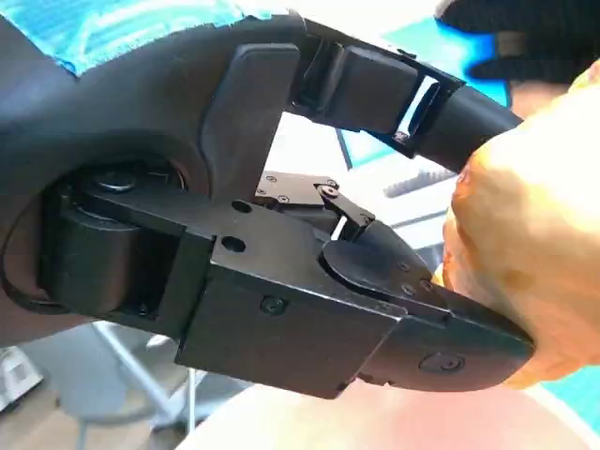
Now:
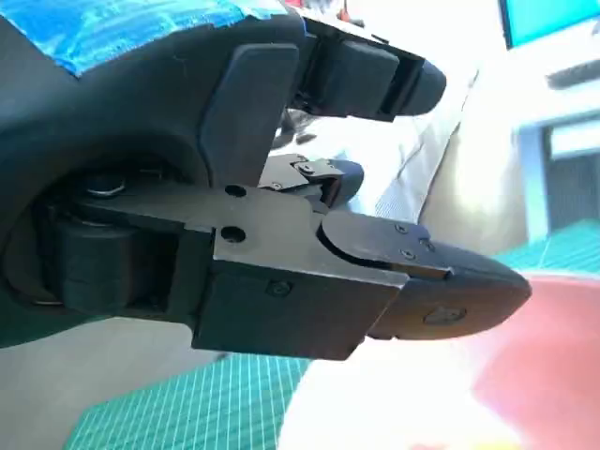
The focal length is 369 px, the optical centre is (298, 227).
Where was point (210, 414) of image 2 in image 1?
out of view
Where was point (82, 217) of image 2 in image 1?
on the gripper
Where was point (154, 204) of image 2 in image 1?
on the gripper
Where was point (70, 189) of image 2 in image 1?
on the gripper
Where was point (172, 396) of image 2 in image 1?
out of view
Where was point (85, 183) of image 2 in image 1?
on the gripper
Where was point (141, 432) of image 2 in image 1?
out of view
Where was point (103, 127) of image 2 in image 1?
on the gripper
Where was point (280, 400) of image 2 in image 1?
out of view
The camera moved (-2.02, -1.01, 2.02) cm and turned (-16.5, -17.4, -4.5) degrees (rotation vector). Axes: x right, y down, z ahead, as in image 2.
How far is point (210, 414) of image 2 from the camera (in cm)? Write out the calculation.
Match in image 1: out of view, so can't triangulate
Depth by eye ≈ 31.5 cm
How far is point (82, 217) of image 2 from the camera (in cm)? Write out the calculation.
Match in image 1: it moves with the camera, so can't triangulate
Depth by eye ≈ 5.4 cm
